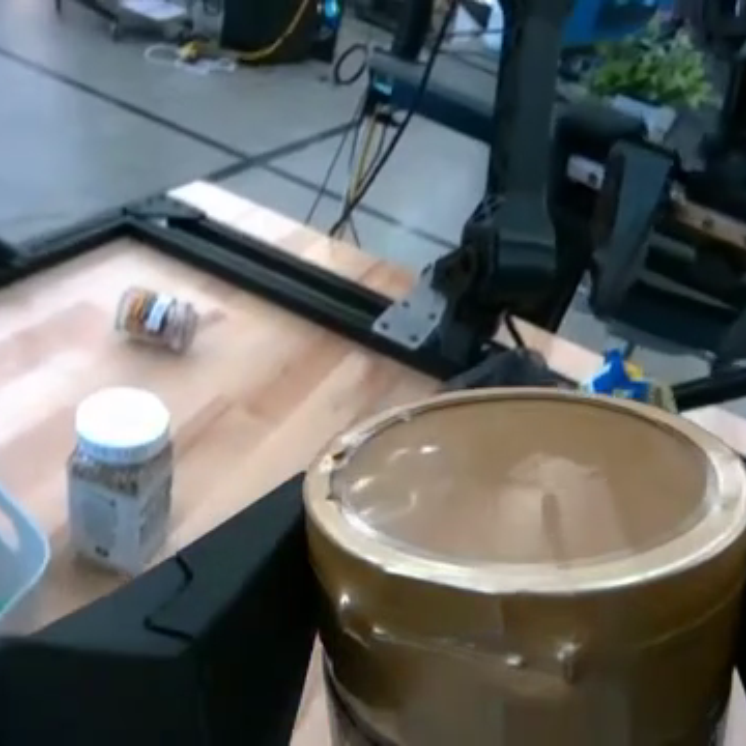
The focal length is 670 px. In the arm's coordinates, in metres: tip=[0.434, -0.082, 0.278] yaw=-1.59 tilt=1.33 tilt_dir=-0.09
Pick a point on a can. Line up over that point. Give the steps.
Can: pixel (531, 514)
Going straight down, the gripper lands at: (509, 495)
Offset right in the picture ~ -0.005 m, ignoring height (the point only appears right of the landing spot because of the viewpoint)
Offset up in the picture ~ -0.021 m
Picture right, in the arm's axes = (cos(yaw), sin(yaw)) = (cos(-1.59), sin(-1.59)) = (-0.019, -1.000)
Picture up, in the arm's axes = (-sin(yaw), cos(yaw)) = (1.000, -0.019)
Move = offset right * picture right + offset up * picture up = -0.005 * (-0.019, -1.000) + (-0.021) * (1.000, -0.019) = (-0.021, 0.005) m
Target = tip + move = (0.434, -0.082) + (-0.021, 0.005) = (0.413, -0.077) m
Length of the move = sqrt((-0.021)**2 + 0.005**2) = 0.022 m
Lined up before moving (within 0.02 m)? 0.022 >= 0.02, so no
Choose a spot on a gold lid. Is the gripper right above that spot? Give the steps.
Gold lid: pixel (490, 485)
Going straight down, the gripper lands at: (509, 495)
Offset right in the picture ~ -0.009 m
Offset up in the picture ~ -0.014 m
Picture right, in the arm's axes = (cos(yaw), sin(yaw)) = (cos(-1.59), sin(-1.59)) = (-0.019, -1.000)
Picture up, in the arm's axes = (-sin(yaw), cos(yaw)) = (1.000, -0.019)
Move = offset right * picture right + offset up * picture up = -0.009 * (-0.019, -1.000) + (-0.014) * (1.000, -0.019) = (-0.014, 0.009) m
Target = tip + move = (0.434, -0.082) + (-0.014, 0.009) = (0.420, -0.073) m
Length of the move = sqrt((-0.014)**2 + 0.009**2) = 0.017 m
Lined up (within 0.02 m)? 0.017 < 0.02, so yes
